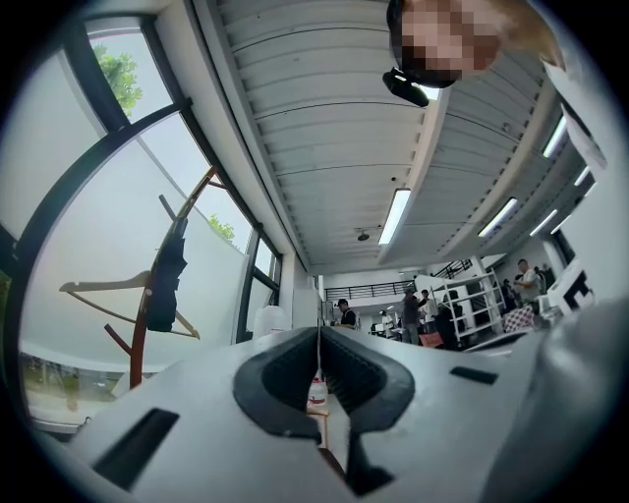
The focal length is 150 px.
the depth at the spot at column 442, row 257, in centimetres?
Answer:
around 326.8 centimetres
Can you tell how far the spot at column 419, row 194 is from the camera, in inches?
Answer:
around 75.9 inches
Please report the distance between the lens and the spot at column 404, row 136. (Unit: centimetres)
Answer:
around 127.2 centimetres
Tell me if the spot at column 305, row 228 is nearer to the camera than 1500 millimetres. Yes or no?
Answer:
no
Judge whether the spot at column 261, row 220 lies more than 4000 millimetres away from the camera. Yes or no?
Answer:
no
